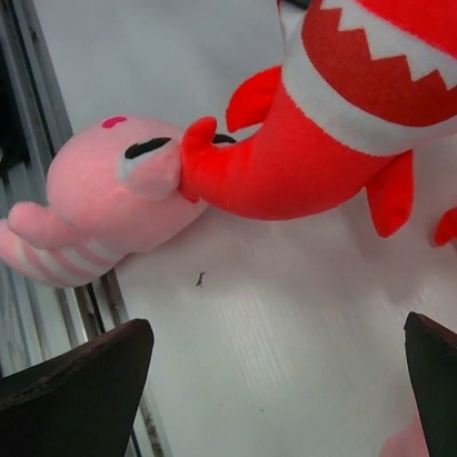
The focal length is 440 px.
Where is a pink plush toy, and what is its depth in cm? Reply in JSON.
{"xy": [116, 202], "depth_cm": 26.9}
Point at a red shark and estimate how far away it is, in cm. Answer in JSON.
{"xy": [377, 78], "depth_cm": 16.9}
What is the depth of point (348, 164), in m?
0.202
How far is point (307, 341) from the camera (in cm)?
31.9
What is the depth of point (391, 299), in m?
0.311
